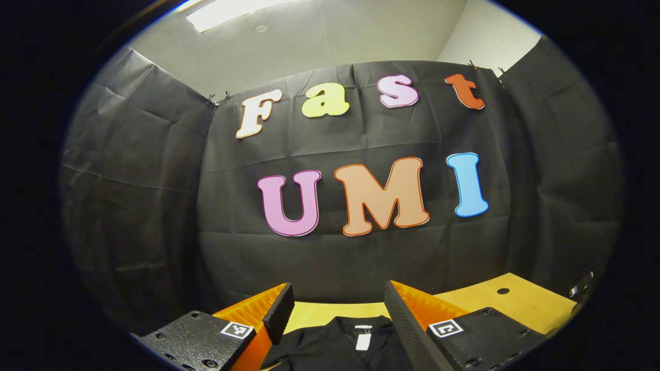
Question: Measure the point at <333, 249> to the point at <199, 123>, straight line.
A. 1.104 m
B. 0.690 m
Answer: A.

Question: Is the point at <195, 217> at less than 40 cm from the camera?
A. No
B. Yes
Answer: A.

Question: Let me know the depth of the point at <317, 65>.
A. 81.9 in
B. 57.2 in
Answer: B.

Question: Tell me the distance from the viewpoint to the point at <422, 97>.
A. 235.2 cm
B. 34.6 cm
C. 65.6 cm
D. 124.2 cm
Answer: C.

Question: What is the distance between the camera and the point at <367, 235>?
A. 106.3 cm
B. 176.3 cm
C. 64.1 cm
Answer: C.

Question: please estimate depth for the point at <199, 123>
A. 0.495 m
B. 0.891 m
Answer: B.

